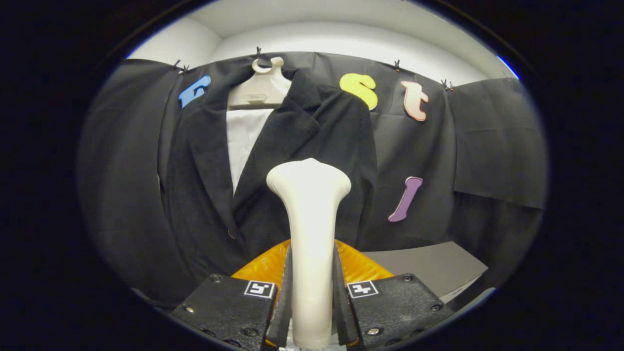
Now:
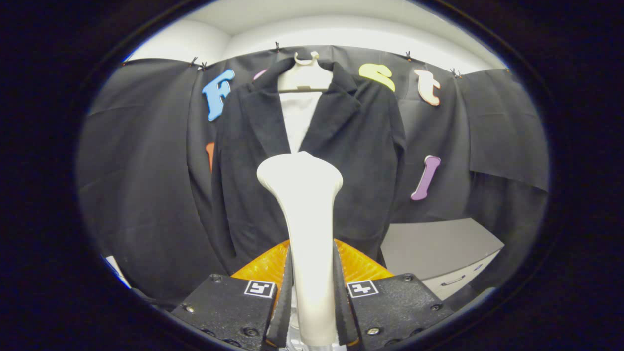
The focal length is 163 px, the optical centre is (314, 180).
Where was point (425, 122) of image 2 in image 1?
[408, 139]
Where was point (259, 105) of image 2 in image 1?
[202, 126]
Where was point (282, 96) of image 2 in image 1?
[229, 113]
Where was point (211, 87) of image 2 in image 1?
[187, 94]
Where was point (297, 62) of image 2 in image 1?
[255, 70]
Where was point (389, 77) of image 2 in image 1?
[372, 88]
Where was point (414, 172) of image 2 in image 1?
[393, 193]
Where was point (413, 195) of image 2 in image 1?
[390, 217]
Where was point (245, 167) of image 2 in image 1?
[187, 195]
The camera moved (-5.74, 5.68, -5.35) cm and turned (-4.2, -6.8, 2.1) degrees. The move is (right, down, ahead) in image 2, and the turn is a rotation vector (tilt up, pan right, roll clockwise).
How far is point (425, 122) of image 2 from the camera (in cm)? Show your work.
Same point in image 1: (408, 139)
Lens distortion: too large to triangulate
Depth by eye ≈ 65.6 cm
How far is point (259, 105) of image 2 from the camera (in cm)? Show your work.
Same point in image 1: (202, 126)
Lens distortion: too large to triangulate
Depth by eye ≈ 27.9 cm
